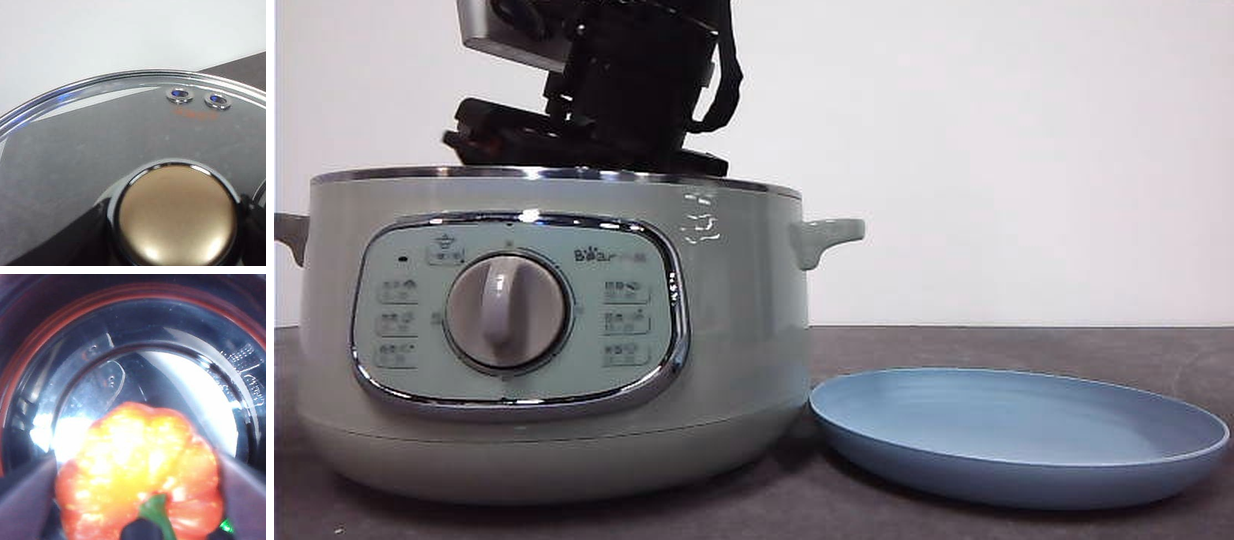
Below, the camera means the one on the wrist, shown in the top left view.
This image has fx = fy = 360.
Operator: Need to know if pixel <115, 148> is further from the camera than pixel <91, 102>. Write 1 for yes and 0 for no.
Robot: 0
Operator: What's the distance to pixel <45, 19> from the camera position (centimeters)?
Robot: 73.8cm
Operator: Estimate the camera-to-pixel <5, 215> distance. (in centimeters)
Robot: 70.6cm
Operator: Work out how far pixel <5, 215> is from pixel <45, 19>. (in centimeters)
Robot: 38.7cm
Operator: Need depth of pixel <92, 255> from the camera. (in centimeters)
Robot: 10.5cm
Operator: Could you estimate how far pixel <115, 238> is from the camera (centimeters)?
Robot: 10.9cm
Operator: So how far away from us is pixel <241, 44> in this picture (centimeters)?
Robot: 82.3cm
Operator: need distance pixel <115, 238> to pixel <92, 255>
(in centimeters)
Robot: 0.8cm
